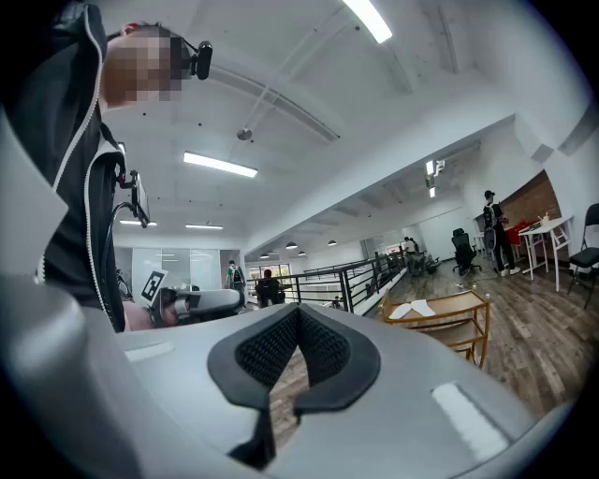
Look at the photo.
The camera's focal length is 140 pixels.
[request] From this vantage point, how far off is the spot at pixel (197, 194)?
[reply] 12.2 ft
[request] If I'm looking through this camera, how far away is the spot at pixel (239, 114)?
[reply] 6.2 ft
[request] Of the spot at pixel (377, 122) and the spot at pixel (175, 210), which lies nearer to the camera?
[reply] the spot at pixel (377, 122)
